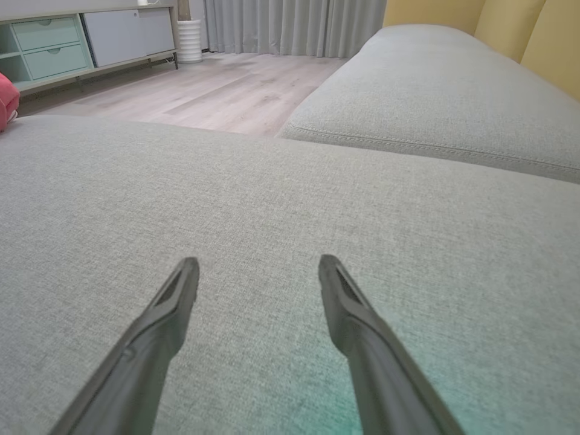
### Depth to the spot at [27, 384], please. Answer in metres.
0.100m, roughly.

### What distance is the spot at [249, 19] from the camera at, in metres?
Around 3.438m.

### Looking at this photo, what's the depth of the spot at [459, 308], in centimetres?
Roughly 14.2cm.

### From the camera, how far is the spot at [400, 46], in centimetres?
Maybe 114.6cm.

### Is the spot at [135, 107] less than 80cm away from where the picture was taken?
no

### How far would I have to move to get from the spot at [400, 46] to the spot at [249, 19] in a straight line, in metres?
Around 2.927m.

